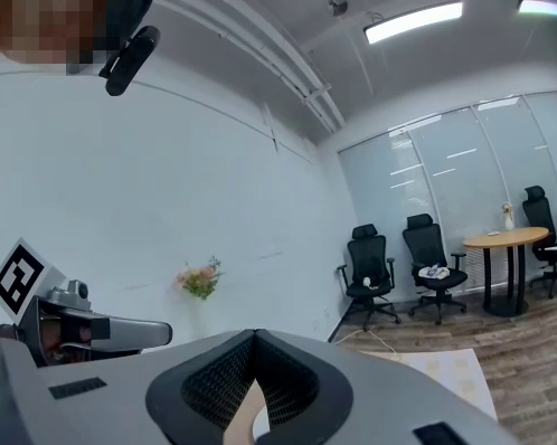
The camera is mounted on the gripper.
Question: The point at (249, 258): less than 68 inches from camera?
Answer: Yep.

Question: How far is the point at (309, 158) located from the point at (138, 189)?
Answer: 83.6 inches.

Question: For my depth test, please say which of the point at (309, 158) and the point at (295, 321) is the farther object.
Answer: The point at (309, 158).

Question: Roughly how much farther back than the point at (201, 122) is the point at (405, 327)?
Answer: 15.5 inches.

Question: Need depth of the point at (138, 189) from the camera.
Answer: 23.1 inches.

Question: Estimate how far from the lens the point at (309, 115) is.
Answer: 108.6 inches.

